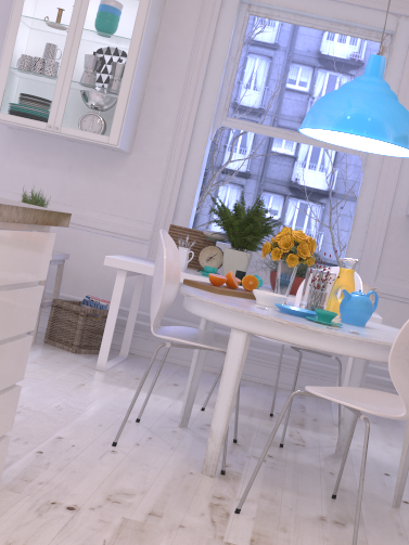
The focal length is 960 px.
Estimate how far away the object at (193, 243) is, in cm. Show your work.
Opposite edges: (170, 224), (207, 246)
Physical span: about 26.3 cm
Span in pixels = sqrt((207 - 170)^2 + (246 - 224)^2) = 43 px
Depth = focal length * physical span / span in pixels = 960 * 26.3 / 43 = 587.2 cm
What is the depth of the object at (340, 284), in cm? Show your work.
Opposite edges: (355, 258), (337, 313)
Physical span: about 25.5 cm
Span in pixels = sqrt((355 - 337)^2 + (313 - 258)^2) = 58 px
Depth = focal length * physical span / span in pixels = 960 * 25.5 / 58 = 422.1 cm
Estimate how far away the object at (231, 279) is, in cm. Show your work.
Opposite edges: (208, 276), (260, 284)
Physical span: about 23.0 cm
Span in pixels = sqrt((260 - 208)^2 + (284 - 276)^2) = 53 px
Depth = focal length * physical span / span in pixels = 960 * 23.0 / 53 = 416.6 cm
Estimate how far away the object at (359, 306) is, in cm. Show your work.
Opposite edges: (339, 306), (377, 306)
Physical span: about 15.7 cm
Span in pixels = 377 - 339 = 38 px
Depth = focal length * physical span / span in pixels = 960 * 15.7 / 38 = 396.6 cm
